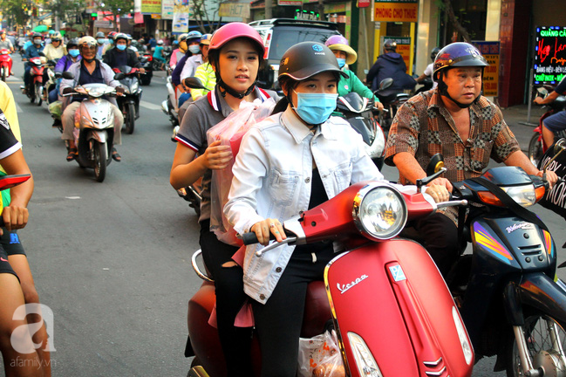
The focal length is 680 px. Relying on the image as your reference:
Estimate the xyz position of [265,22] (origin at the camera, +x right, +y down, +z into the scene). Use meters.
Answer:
(-0.32, -3.03, 12.35)

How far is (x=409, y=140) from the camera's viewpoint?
3779mm

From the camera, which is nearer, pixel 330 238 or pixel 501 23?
pixel 330 238

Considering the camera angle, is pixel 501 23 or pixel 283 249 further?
pixel 501 23

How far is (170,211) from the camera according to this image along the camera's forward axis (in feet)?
24.1

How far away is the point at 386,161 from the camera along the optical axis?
12.9 feet

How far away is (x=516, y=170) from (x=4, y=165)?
2.29 metres

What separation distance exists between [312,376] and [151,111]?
50.5 feet

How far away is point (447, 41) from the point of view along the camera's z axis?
2094cm

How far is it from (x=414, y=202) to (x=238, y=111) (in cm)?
97

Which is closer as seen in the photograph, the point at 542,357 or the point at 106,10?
the point at 542,357

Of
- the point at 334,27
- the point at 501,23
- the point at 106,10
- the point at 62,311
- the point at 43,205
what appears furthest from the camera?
the point at 106,10

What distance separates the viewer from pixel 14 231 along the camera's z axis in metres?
3.13

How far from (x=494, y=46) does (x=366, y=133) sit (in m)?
8.68

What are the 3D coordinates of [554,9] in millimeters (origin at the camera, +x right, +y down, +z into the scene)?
(6661, -4401, 16592)

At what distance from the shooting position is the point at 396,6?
19.9 m

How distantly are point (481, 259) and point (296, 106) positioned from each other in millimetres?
1113

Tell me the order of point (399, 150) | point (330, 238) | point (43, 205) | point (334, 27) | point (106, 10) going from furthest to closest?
1. point (106, 10)
2. point (334, 27)
3. point (43, 205)
4. point (399, 150)
5. point (330, 238)

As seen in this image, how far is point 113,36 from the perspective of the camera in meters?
16.9

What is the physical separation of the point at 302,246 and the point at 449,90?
151 centimetres

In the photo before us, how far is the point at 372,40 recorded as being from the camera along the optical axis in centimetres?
2597

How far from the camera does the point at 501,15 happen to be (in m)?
17.2

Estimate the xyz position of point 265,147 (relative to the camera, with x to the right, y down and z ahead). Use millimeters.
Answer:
(-68, -161, 2627)
